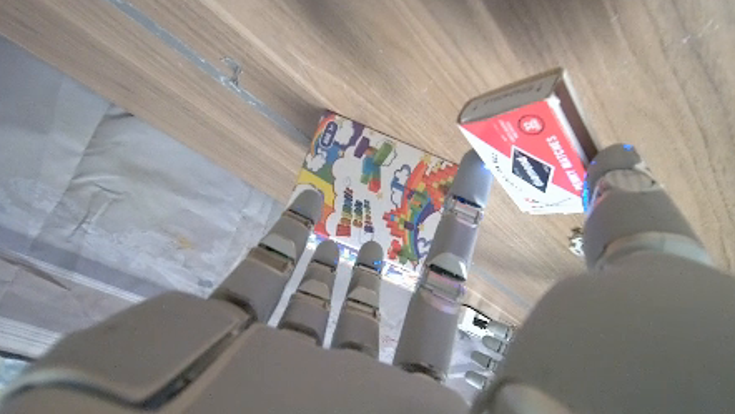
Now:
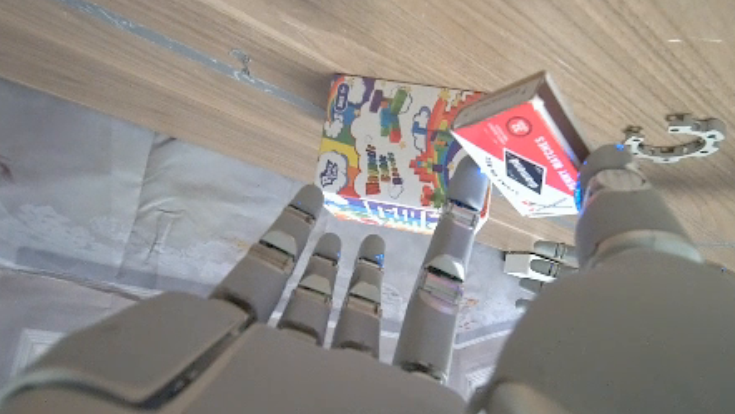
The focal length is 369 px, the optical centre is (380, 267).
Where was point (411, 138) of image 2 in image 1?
[389, 192]
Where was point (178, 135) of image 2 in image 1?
[138, 114]
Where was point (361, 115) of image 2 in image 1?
[345, 157]
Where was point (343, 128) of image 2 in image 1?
[325, 165]
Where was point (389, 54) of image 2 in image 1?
[384, 110]
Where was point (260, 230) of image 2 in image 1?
[207, 230]
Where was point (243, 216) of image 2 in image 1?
[192, 213]
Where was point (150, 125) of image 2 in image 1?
[108, 95]
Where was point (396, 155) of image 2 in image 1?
[372, 204]
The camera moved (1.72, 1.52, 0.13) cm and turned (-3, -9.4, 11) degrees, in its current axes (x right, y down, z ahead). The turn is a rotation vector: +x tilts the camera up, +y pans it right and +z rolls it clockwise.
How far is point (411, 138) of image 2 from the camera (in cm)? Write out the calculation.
In image 1: (389, 192)
Lens distortion: small, but non-square pixels can throw off triangulation
Estimated depth ~ 26.7 cm
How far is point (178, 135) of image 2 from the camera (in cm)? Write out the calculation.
In image 1: (138, 114)
Lens distortion: small, but non-square pixels can throw off triangulation
Estimated depth ~ 49.8 cm
